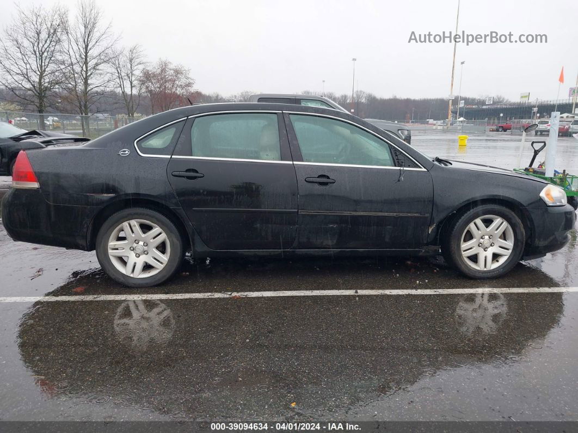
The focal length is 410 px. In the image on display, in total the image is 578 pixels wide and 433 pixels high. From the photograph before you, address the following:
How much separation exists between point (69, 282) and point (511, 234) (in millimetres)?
4149

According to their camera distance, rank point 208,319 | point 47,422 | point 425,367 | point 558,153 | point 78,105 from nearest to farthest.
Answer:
1. point 47,422
2. point 425,367
3. point 208,319
4. point 558,153
5. point 78,105

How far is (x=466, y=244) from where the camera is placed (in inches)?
147

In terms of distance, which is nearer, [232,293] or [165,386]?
[165,386]

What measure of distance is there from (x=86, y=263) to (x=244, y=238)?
1.95 metres

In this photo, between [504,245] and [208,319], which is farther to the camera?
[504,245]

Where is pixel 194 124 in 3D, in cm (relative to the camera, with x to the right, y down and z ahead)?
(-84, -81, 362)

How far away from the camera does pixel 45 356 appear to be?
2.59 m

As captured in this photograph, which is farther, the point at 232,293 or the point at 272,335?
the point at 232,293

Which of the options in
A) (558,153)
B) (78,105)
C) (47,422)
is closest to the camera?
(47,422)

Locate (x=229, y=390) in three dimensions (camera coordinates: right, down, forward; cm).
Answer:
(-33, 96, 225)

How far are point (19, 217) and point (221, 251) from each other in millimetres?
1781

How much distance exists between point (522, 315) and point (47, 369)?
10.9 ft

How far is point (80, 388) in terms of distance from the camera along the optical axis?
89.2 inches

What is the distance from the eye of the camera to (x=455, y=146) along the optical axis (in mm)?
23484

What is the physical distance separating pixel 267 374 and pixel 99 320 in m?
1.47

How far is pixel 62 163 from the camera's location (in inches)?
138

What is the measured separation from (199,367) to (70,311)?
142 centimetres

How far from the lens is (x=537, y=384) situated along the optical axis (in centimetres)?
229

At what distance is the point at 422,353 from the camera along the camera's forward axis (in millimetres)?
2607

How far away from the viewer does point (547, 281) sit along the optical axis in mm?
3814

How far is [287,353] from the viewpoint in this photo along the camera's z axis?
262 centimetres

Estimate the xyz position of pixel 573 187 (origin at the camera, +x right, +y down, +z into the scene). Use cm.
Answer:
(393, -41, 562)
